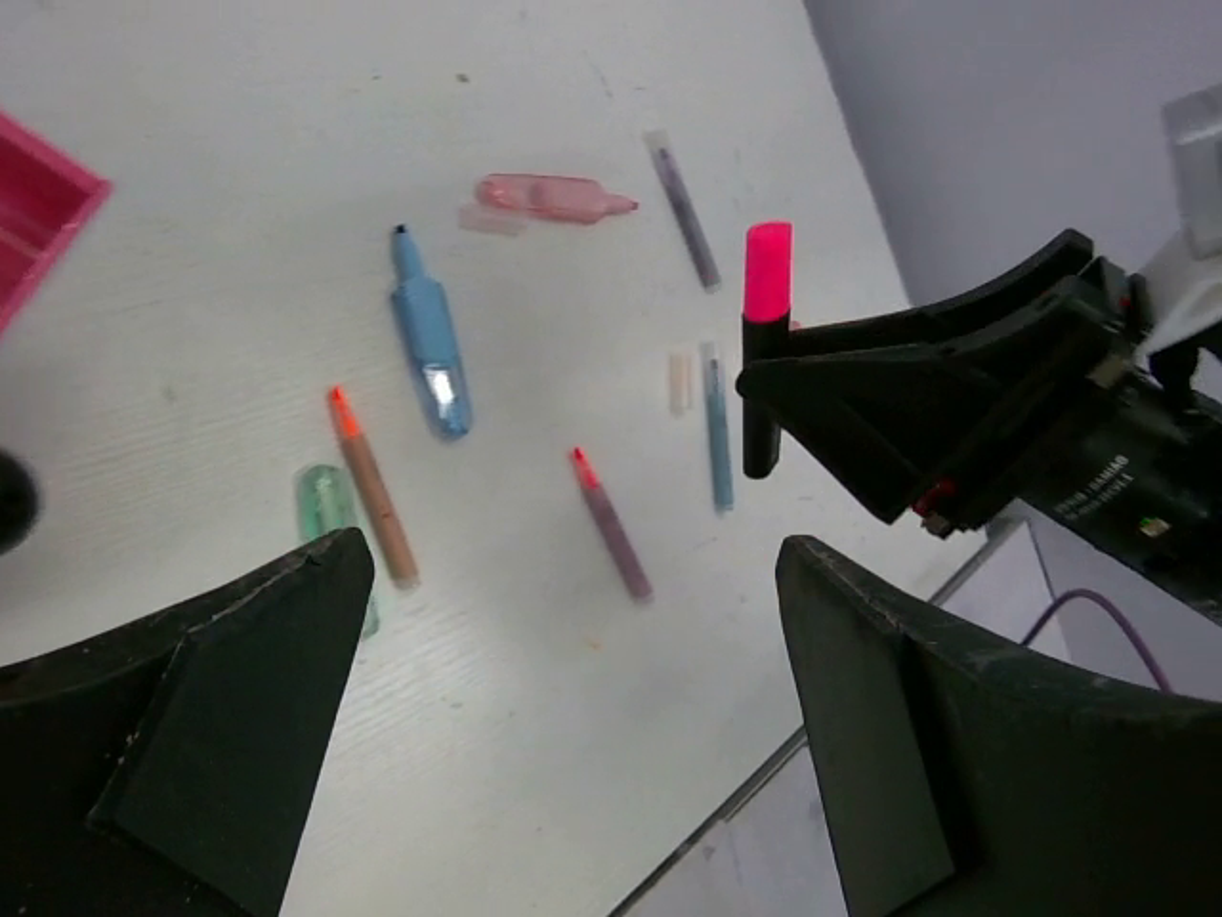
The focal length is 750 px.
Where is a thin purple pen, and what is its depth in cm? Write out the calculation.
Position in the image: (604, 514)
Edges: (573, 449), (645, 600)
Size in pixels = sqrt((645 - 573)^2 + (600 - 449)^2) = 167 px
Physical size ≈ 10.5 cm
Distance = focal length * physical size / size in pixels = 750 * 10.5 / 167 = 47.2 cm
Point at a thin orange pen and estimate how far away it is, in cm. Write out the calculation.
Position in the image: (388, 530)
Edges: (332, 387), (409, 585)
Size in pixels = sqrt((409 - 332)^2 + (585 - 387)^2) = 212 px
Physical size ≈ 10.6 cm
Distance = focal length * physical size / size in pixels = 750 * 10.6 / 212 = 37.5 cm
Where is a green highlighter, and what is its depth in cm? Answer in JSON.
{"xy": [325, 491], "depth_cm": 35.6}
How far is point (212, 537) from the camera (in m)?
0.333
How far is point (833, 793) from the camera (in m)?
0.116
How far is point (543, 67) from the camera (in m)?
0.479
